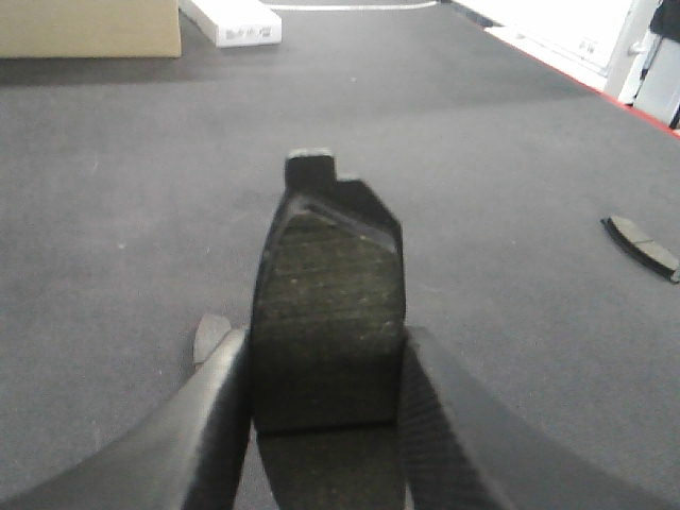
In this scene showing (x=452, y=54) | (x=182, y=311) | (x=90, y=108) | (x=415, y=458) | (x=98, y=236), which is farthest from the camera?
(x=452, y=54)

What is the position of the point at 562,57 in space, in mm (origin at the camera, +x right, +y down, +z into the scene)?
(511, -377, 1139)

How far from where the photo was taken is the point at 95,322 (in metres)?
0.457

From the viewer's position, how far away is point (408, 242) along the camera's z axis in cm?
58.6

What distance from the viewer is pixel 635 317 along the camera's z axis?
0.523m

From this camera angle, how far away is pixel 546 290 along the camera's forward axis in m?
0.543

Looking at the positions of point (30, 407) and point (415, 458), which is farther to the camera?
point (30, 407)

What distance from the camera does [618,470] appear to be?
39.2cm

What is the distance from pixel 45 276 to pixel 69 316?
63 mm

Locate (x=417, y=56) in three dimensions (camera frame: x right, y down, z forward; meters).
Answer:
(0.191, -0.370, 1.109)

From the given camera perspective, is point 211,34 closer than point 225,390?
No

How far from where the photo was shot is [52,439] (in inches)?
14.63

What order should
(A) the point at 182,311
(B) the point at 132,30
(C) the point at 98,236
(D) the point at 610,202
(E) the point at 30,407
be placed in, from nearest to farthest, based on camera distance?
(E) the point at 30,407, (A) the point at 182,311, (C) the point at 98,236, (D) the point at 610,202, (B) the point at 132,30

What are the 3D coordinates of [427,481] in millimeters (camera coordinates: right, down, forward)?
(17, 43, 90)

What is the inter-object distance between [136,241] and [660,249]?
0.577 meters

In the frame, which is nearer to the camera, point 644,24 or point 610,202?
point 610,202

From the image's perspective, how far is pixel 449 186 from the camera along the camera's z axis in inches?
27.28

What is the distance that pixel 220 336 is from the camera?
441 millimetres

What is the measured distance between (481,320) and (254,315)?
423 millimetres

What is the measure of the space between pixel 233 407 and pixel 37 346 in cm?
39.9

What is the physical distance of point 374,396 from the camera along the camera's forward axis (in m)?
0.121

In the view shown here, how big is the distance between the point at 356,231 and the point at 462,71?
1.031 m

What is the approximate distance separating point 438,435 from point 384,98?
875 millimetres
